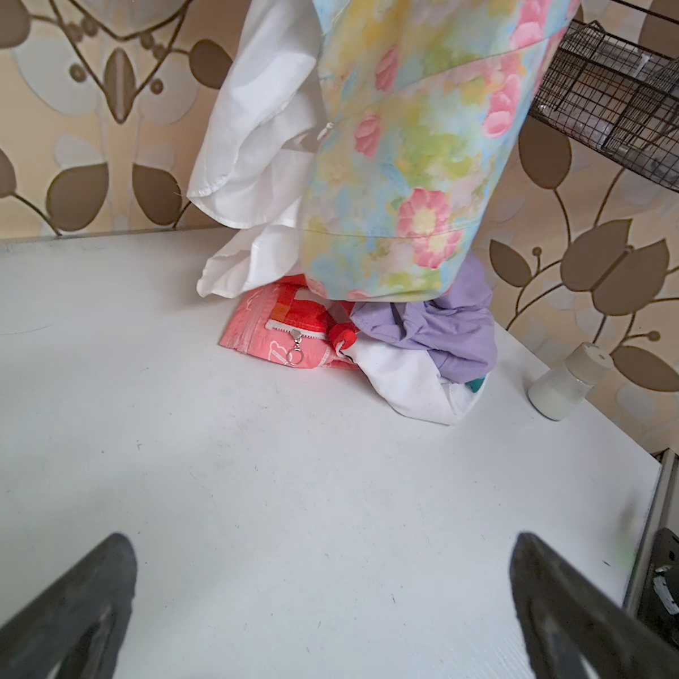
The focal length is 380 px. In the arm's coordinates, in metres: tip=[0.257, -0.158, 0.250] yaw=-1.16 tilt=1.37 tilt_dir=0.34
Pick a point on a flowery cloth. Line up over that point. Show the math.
Flowery cloth: pixel (429, 69)
Where the gripper would land: below the image
Error right in the image ~ 0.060 m
Error up in the image ~ 0.309 m
Image right, in the arm's axes = (cos(yaw), sin(yaw)) = (cos(-1.16), sin(-1.16)) = (0.399, -0.917)
Image up, in the arm's axes = (-sin(yaw), cos(yaw)) = (0.917, 0.399)
Move = error right * image right + error up * image up = 0.060 * (0.399, -0.917) + 0.309 * (0.917, 0.399) = (0.307, 0.068) m
Target = tip + move = (0.257, -0.158) + (0.307, 0.068) = (0.564, -0.090) m
Length of the move = sqrt(0.307**2 + 0.068**2) = 0.314 m
Lined up already (within 0.02 m)? 0.314 >= 0.02, so no
